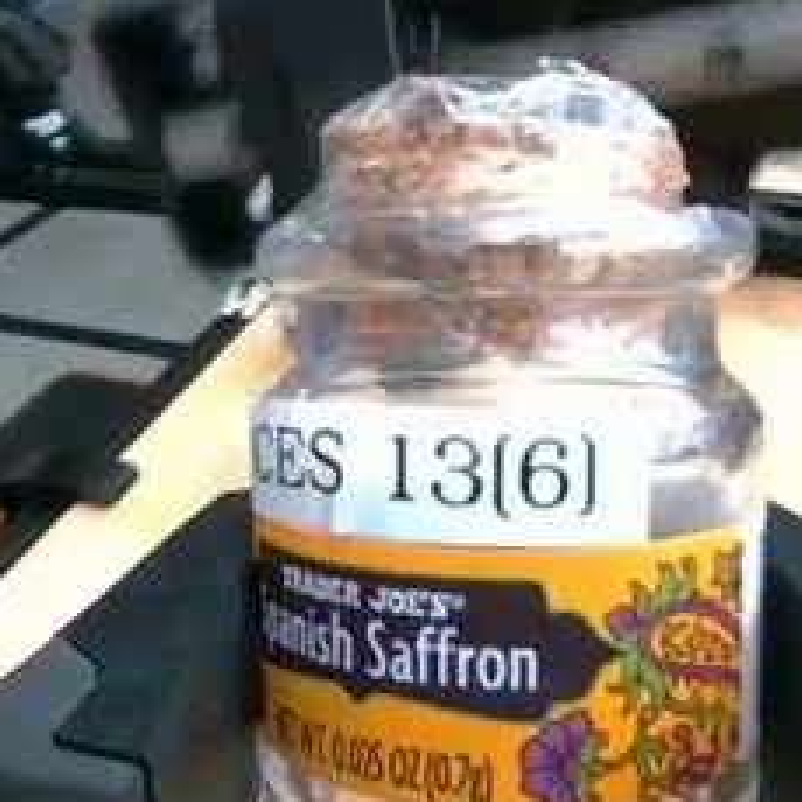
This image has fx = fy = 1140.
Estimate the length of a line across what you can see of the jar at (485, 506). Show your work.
Real size ≈ 3.8 cm
Edges: (253, 506), (761, 506)
Apparent size = 761 - 253 = 508 px
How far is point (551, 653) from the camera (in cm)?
7.7
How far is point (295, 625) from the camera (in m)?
0.084
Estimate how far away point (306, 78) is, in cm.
16.3
